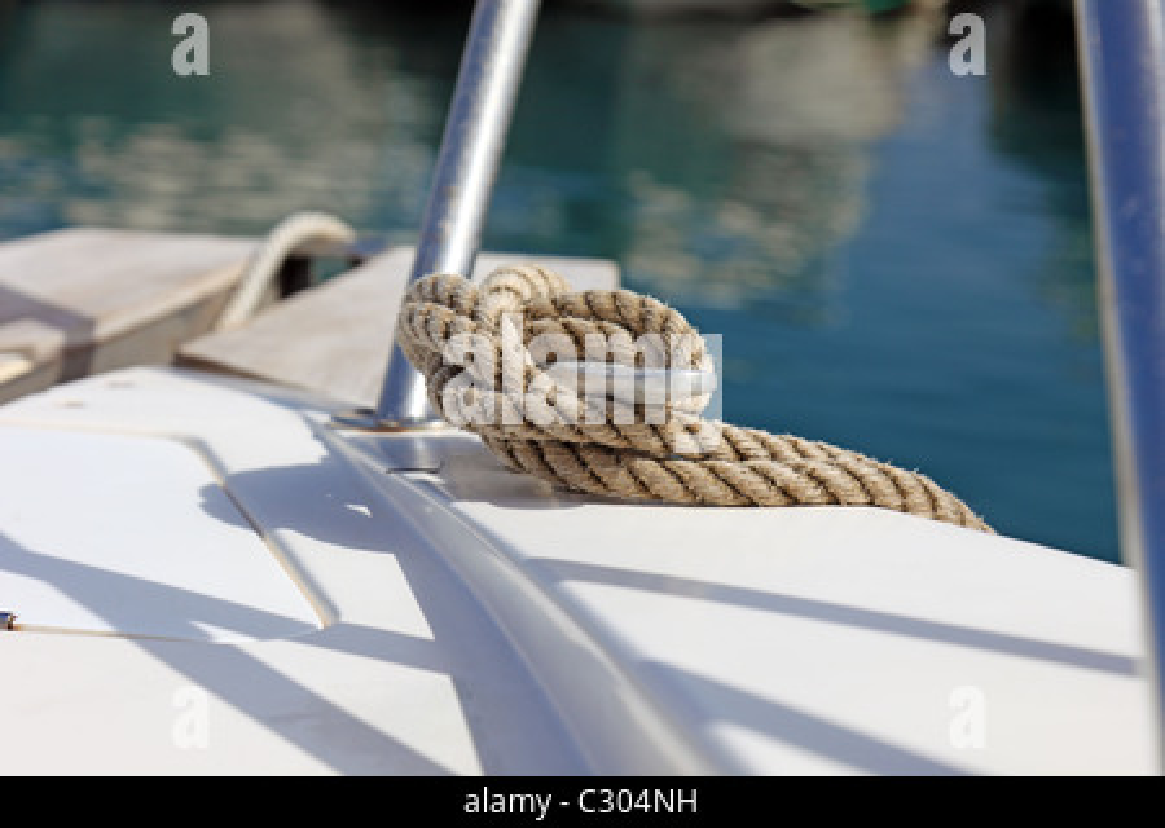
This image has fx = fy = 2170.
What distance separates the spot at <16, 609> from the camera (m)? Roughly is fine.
0.98m, roughly.
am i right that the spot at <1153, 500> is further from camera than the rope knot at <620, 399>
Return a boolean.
false
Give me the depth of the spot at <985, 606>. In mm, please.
About 912mm from the camera.
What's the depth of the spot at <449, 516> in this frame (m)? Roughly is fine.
Approximately 1.04m.
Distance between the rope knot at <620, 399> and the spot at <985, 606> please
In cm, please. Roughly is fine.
Roughly 21cm in a straight line.
